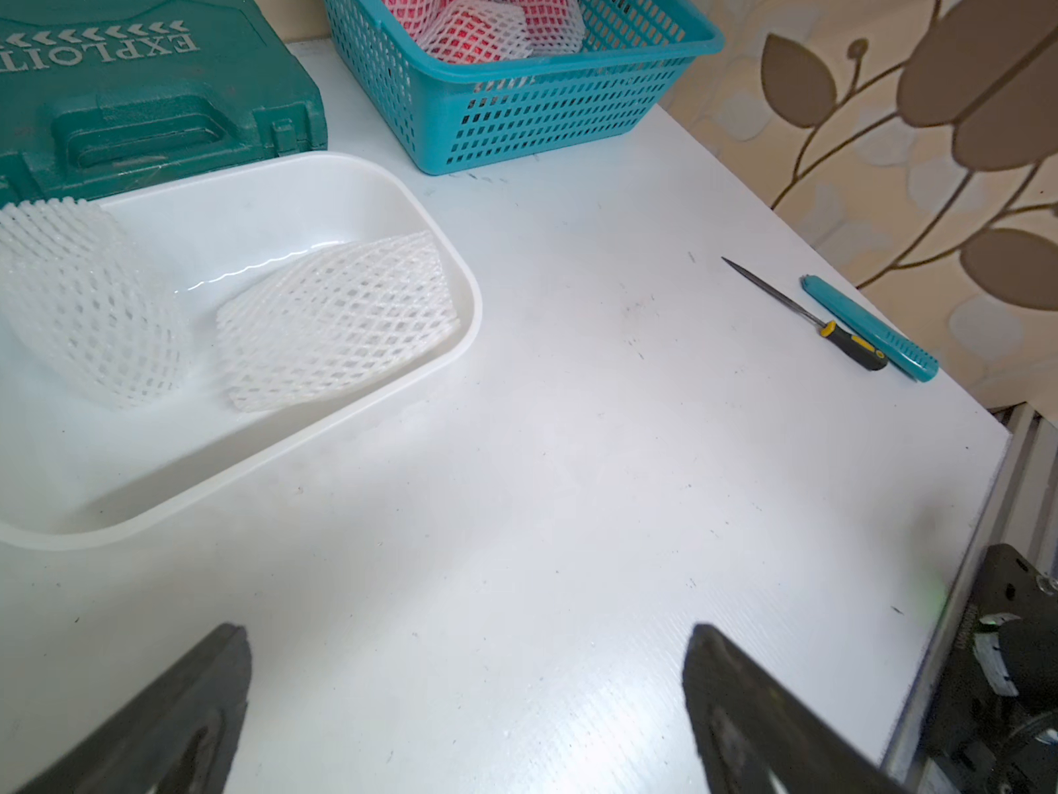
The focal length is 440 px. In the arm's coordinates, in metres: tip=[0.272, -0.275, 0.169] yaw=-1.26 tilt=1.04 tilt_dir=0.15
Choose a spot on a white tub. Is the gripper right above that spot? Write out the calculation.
White tub: at (471, 309)
Going straight down, the gripper lands at: (388, 669)
Offset right in the picture ≈ 0.025 m
Offset up in the picture ≈ 0.167 m
Picture right, in the arm's axes = (cos(yaw), sin(yaw)) = (cos(-1.26), sin(-1.26)) = (0.306, -0.952)
Picture up, in the arm's axes = (-sin(yaw), cos(yaw)) = (0.952, 0.306)
Move = offset right * picture right + offset up * picture up = 0.025 * (0.306, -0.952) + 0.167 * (0.952, 0.306) = (0.167, 0.027) m
New position = tip + move = (0.272, -0.275) + (0.167, 0.027) = (0.439, -0.248) m
Distance to move = sqrt(0.167^2 + 0.027^2) = 0.169 m
Lined up (within 0.02 m)? 0.169 >= 0.02, so no
